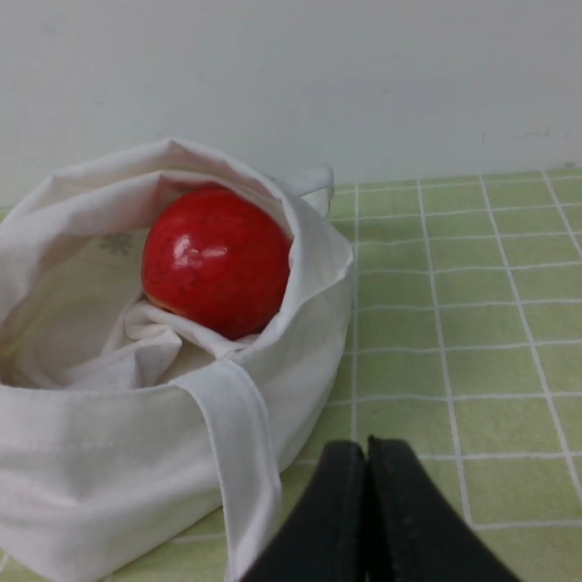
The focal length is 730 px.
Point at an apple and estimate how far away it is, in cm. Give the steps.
Pixel: (217, 265)
Edge pixels: (191, 320), (246, 200)
Span in pixels = sqrt((246 - 191)^2 + (320 - 200)^2) = 132 px
Actual span: about 7.0 cm
Depth = focal length * actual span / span in pixels = 730 * 7.0 / 132 = 38.7 cm
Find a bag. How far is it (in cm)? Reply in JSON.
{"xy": [90, 421], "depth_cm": 26.6}
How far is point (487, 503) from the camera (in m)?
0.322
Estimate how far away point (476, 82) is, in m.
0.565
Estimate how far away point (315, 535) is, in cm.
8.7
